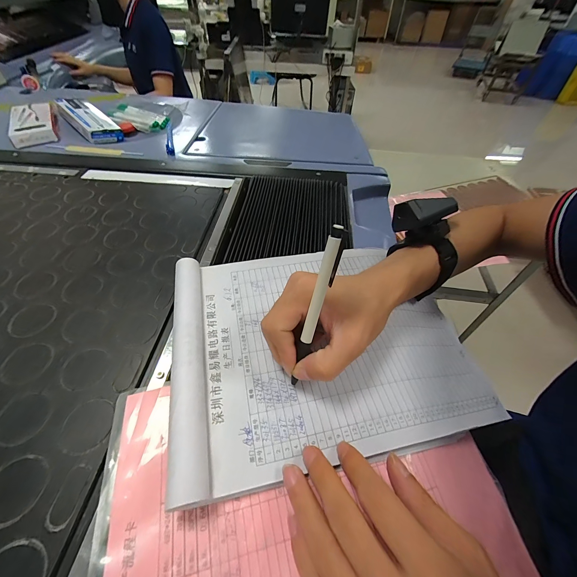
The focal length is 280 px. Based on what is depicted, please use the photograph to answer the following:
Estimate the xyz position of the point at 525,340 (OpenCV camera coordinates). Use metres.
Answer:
(1.087, 0.238, 1.263)

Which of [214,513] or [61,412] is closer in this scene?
[214,513]

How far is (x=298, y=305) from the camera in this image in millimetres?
203

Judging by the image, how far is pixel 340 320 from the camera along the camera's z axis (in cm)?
21.2

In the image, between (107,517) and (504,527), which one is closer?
(107,517)

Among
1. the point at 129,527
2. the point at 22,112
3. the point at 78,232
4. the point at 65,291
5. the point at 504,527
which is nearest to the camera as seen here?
the point at 129,527

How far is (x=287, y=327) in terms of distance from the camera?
20.4cm

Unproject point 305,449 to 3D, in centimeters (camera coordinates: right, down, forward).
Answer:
(1.3, 11.6, 19.8)

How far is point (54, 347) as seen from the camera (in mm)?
264

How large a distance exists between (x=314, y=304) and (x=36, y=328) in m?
0.28

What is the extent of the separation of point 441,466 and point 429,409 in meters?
0.04

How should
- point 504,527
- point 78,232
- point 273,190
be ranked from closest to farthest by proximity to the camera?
point 504,527 < point 78,232 < point 273,190

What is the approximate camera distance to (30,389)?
238 millimetres

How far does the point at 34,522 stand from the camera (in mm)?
183

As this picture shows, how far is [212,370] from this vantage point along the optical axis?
23.7 centimetres

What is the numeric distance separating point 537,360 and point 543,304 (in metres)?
0.25

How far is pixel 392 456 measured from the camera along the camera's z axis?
0.19 m

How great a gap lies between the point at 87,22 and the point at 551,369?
3.19m

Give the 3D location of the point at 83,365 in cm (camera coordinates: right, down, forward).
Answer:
(-18.8, 7.1, 25.3)

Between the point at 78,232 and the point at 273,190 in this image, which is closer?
the point at 78,232

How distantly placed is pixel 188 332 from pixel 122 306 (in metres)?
0.11

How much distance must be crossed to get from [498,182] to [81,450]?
1176mm

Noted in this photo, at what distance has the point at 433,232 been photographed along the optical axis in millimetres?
281
